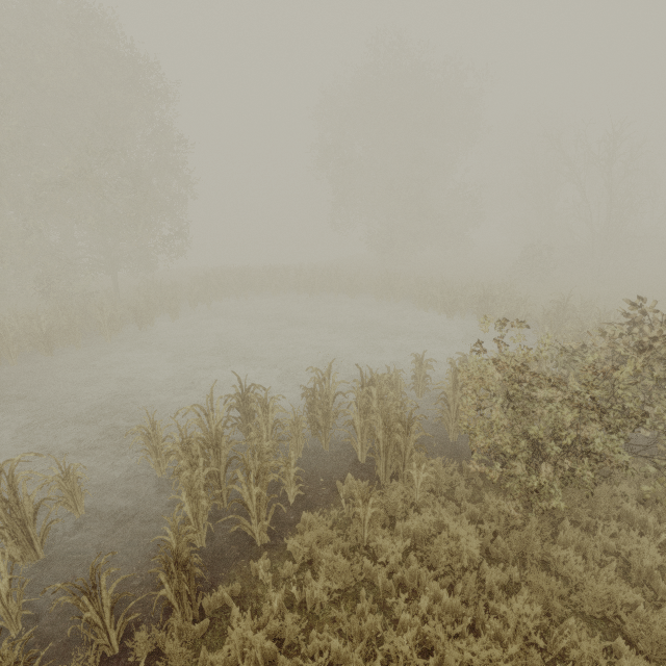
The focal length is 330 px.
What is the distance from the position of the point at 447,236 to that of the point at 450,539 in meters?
33.1

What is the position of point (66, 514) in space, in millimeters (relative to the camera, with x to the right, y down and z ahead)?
(-5000, 3402, 6238)

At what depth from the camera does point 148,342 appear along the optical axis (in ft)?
49.6

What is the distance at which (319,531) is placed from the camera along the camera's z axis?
202 inches

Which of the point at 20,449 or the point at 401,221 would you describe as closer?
the point at 20,449

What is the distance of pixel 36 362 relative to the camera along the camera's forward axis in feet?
43.1

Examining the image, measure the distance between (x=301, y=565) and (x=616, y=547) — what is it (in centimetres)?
505

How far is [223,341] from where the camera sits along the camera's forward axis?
49.8 ft

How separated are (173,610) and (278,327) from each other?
13.4 metres

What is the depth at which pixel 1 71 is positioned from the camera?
15.2 metres

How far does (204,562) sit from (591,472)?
6091mm

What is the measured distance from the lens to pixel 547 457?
17.3 feet

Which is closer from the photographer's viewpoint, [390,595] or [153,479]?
[390,595]

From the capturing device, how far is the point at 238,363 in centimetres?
1280

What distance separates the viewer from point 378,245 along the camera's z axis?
30.5 meters

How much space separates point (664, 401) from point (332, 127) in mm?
32238

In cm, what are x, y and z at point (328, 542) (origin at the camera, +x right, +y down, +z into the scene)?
(-7, 330, 525)

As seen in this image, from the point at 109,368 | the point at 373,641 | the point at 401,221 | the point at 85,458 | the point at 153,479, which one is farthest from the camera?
the point at 401,221

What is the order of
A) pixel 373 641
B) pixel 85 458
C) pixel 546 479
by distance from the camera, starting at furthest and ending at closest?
pixel 85 458
pixel 546 479
pixel 373 641

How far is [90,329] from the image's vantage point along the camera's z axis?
1667 cm

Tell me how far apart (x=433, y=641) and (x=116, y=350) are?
15.1 m

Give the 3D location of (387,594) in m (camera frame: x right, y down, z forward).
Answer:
(0.78, 3.73, 4.75)

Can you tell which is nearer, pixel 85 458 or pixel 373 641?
pixel 373 641
